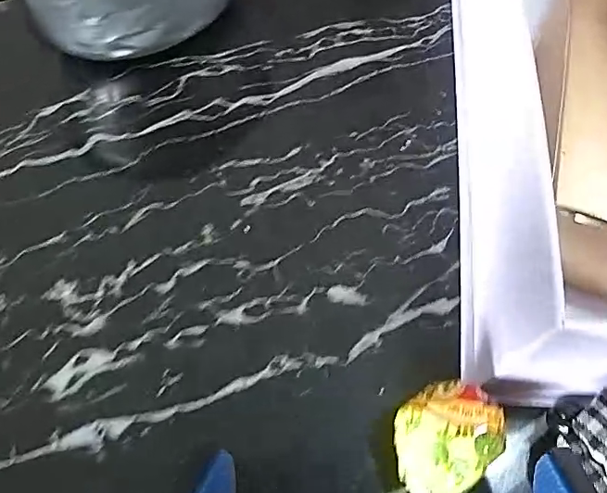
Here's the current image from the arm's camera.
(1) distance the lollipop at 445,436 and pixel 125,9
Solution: Estimated: 15.3 cm.
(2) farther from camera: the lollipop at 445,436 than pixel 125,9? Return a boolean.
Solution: False
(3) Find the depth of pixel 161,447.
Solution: Approximately 13.8 cm.
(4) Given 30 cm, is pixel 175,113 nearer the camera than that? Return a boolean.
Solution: True
